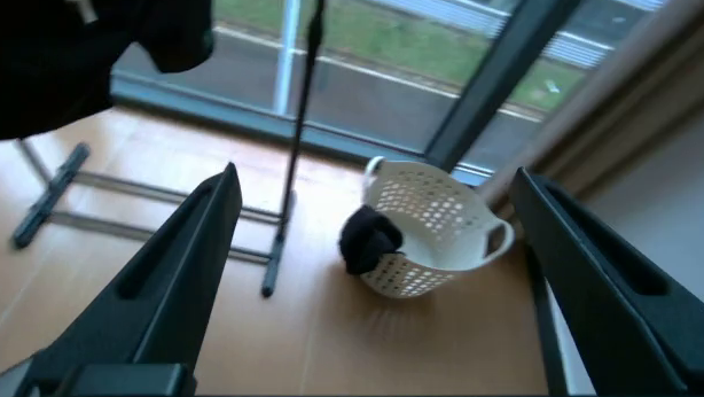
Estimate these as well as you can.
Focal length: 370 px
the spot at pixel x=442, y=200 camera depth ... 1.23 meters
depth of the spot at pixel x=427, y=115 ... 1.40 meters
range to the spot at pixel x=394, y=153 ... 1.48 meters
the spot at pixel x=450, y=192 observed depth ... 1.20 meters
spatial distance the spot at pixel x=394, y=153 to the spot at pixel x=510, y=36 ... 0.60 meters
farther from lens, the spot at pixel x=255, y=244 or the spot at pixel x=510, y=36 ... The spot at pixel x=255, y=244
